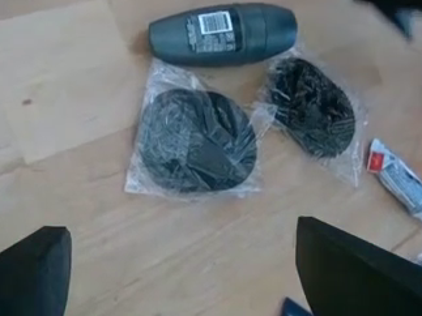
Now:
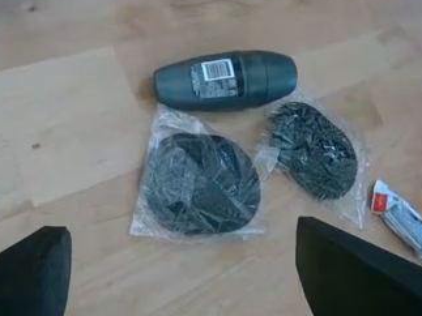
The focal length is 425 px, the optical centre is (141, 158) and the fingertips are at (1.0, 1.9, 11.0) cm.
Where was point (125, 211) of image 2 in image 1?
[120, 168]
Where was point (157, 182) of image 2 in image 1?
[152, 139]
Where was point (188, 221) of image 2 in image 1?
[183, 178]
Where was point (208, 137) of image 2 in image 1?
[204, 94]
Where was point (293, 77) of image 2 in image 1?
[292, 32]
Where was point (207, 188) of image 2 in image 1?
[202, 145]
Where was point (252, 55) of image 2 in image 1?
[251, 8]
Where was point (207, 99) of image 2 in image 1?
[203, 54]
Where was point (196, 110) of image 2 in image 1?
[192, 65]
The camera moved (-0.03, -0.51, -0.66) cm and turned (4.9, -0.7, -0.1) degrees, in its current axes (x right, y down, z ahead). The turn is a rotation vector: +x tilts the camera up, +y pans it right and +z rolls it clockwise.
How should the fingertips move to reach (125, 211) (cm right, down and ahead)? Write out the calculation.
In image 1: (120, 168)
Lens distortion: small
With the camera's turn undone = (120, 168) rotated by (-4.9, 0.7, 0.1) degrees = (125, 204)
Parallax in y = 204 − 211 = -7 px, too small to triangulate
Estimated depth ≈ 29.3 cm
Right of the camera = (x − centre x) × depth ÷ focal length = (125 − 141) × 29.3 ÷ 425 = -1.1 cm
Down from the camera = (y − centre y) × depth ÷ focal length = (211 − 158) × 29.3 ÷ 425 = 3.7 cm
From the fingertips = (right, down, depth) − fingertips = (-1.1, 3.7, 29.3) − (1.0, 1.9, 11.0) = (-2.1, 1.8, 18.3) cm
Between the fingers? no
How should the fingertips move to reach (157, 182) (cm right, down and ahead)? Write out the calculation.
In image 1: (152, 139)
Lens distortion: small
With the camera's turn undone = (152, 139) rotated by (-4.9, 0.7, 0.1) degrees = (157, 175)
Parallax in y = 175 − 182 = -7 px, too small to triangulate
Estimated depth ≈ 29.9 cm
Right of the camera = (x − centre x) × depth ÷ focal length = (157 − 141) × 29.9 ÷ 425 = 1.1 cm
Down from the camera = (y − centre y) × depth ÷ focal length = (182 − 158) × 29.9 ÷ 425 = 1.7 cm
From the fingertips = (right, down, depth) − fingertips = (1.1, 1.7, 29.9) − (1.0, 1.9, 11.0) = (0.1, -0.2, 18.9) cm
Between the fingers? no
